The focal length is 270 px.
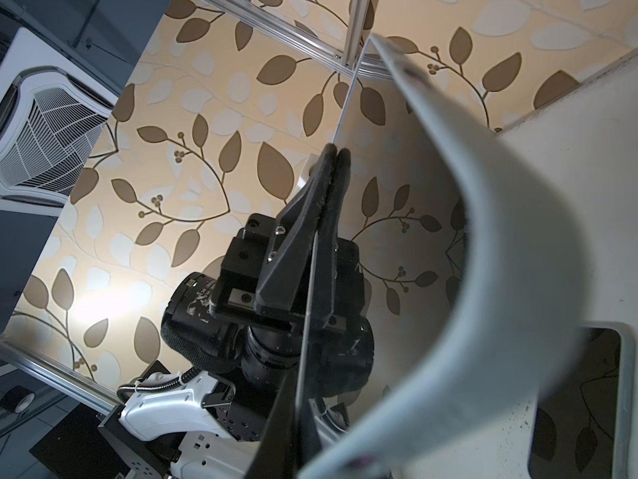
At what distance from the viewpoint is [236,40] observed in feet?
2.417

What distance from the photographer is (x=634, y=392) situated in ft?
0.760

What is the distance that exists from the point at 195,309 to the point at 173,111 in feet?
2.313

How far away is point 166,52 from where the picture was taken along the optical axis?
28.73 inches

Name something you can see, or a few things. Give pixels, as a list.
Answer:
- case (482,248)

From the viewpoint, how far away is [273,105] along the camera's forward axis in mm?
736

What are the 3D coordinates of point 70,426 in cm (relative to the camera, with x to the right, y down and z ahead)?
(-62.6, 43.7, 67.5)

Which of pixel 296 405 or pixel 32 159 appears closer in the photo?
pixel 296 405

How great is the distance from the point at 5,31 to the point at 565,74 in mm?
2548

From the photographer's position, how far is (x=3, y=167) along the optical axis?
151.2 cm

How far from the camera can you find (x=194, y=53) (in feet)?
2.402

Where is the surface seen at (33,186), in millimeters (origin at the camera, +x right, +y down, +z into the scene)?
(-1856, -325, 1706)

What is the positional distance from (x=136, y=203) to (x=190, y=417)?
628 mm

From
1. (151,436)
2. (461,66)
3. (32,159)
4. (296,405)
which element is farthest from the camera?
(32,159)

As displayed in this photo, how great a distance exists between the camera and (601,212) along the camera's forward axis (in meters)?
0.326

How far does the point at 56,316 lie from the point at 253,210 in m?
0.585

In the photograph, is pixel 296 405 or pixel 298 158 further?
pixel 298 158

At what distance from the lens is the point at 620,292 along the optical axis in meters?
0.272
